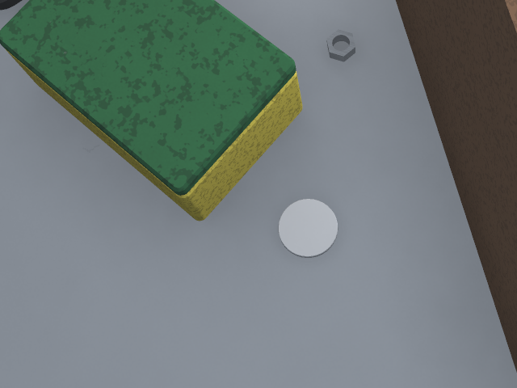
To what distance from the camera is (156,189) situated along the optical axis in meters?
0.311

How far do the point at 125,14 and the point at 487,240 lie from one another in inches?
5.50

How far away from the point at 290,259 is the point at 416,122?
6.7 centimetres

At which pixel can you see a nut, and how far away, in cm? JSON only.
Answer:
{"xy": [338, 38], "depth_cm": 31.7}

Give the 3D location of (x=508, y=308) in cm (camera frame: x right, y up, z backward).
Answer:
(7.7, -3.5, -26.5)

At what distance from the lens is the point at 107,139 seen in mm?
294

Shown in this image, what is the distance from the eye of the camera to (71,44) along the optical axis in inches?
11.31

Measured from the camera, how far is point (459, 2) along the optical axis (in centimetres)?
22.6

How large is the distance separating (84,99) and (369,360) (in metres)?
0.128

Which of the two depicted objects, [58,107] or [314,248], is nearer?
[314,248]

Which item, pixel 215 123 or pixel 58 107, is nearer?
pixel 215 123

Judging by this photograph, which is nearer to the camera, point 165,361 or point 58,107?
point 165,361

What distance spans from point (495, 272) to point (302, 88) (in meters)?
0.097

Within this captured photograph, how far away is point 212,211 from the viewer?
0.998ft

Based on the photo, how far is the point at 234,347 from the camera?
0.292m

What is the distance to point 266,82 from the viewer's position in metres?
0.275

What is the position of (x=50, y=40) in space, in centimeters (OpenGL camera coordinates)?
(-7.0, 5.1, -28.8)

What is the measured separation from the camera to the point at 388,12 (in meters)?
0.320
